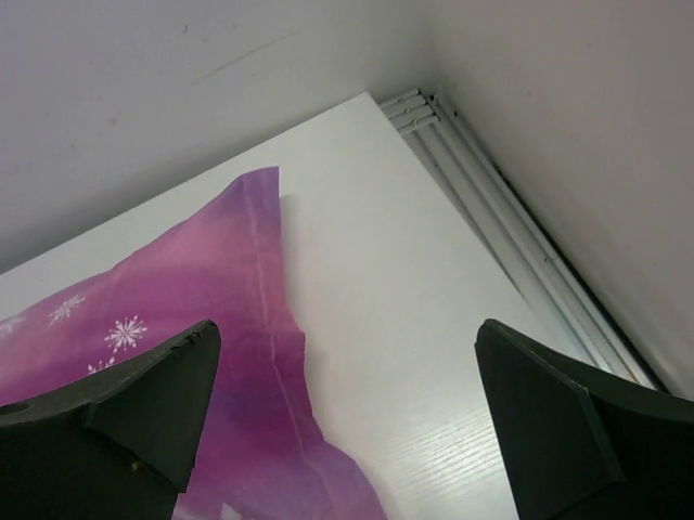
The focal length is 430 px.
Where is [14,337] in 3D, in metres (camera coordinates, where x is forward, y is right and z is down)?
(0.411, -0.329, 0.073)

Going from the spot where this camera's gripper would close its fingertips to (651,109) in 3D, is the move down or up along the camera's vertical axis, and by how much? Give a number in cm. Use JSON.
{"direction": "up", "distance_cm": 14.3}

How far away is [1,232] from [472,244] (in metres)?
0.780

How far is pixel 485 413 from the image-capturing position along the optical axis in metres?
0.449

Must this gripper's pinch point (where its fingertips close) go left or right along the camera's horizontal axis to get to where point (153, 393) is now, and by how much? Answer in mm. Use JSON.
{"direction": "left", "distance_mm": 44}

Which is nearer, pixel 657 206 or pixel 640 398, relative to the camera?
pixel 640 398

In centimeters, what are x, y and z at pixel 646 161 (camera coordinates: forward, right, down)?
(35.9, 25.1, -8.6)

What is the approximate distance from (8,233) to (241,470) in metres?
0.681

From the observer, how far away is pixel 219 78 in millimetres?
638

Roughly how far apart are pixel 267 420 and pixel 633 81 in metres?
0.410

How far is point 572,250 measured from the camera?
1.823ft

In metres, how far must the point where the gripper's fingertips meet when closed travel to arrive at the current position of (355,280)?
0.412

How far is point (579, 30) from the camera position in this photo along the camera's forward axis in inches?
14.39

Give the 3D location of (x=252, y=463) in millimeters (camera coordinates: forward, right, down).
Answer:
(344, -81, 163)

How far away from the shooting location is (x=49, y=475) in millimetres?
65

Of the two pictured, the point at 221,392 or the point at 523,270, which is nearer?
the point at 221,392

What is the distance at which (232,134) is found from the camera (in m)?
0.723

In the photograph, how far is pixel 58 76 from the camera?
0.566 meters

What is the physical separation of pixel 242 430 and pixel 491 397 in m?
0.278

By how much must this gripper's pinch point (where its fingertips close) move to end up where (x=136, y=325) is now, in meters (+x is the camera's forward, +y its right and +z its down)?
(0.222, -0.187, 0.032)

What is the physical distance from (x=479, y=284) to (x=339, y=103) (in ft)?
1.364

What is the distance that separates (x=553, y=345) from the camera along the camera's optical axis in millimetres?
472

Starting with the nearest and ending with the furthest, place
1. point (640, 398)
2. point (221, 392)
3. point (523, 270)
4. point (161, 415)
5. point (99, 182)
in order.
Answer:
point (640, 398) < point (161, 415) < point (221, 392) < point (523, 270) < point (99, 182)

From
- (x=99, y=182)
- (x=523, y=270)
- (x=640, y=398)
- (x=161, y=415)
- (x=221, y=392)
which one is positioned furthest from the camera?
(x=99, y=182)

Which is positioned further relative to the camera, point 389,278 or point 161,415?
point 389,278

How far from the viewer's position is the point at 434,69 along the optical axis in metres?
0.740

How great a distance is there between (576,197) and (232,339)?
41.0cm
